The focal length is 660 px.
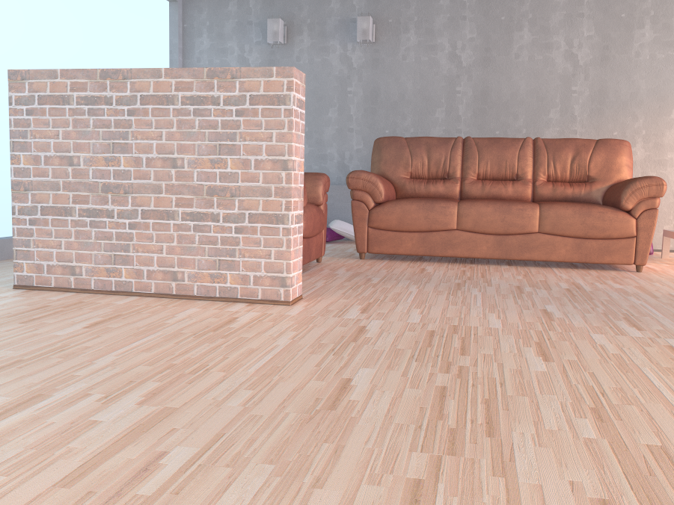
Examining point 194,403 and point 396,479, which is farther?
point 194,403

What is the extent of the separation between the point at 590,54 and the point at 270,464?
575 cm

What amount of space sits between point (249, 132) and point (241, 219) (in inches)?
15.3

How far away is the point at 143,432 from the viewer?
4.80ft

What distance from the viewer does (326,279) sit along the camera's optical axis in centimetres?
386

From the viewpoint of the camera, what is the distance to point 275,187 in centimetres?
296

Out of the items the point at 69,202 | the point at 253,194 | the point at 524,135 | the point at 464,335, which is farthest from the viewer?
the point at 524,135

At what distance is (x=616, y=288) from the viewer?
12.2 feet

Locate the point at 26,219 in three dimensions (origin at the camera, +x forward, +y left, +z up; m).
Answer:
(3.24, 1.50, 0.16)

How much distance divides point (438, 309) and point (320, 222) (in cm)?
155

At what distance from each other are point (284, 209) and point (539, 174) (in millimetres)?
2919

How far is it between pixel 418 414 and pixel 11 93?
2623 mm

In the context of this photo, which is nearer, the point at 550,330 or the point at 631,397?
the point at 631,397

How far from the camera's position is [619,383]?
6.24ft

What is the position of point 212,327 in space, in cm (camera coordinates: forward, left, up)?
(252, 47, -28)

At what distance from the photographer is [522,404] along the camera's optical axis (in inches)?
67.0

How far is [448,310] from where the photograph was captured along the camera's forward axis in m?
2.97

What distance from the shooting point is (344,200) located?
6.44m

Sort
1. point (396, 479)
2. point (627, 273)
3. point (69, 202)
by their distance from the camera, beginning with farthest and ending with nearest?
point (627, 273), point (69, 202), point (396, 479)

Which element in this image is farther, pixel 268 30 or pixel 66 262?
pixel 268 30

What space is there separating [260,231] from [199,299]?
1.44 feet

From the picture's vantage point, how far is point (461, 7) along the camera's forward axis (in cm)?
621

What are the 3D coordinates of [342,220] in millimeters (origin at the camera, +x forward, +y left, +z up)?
(6465, -51, 317)
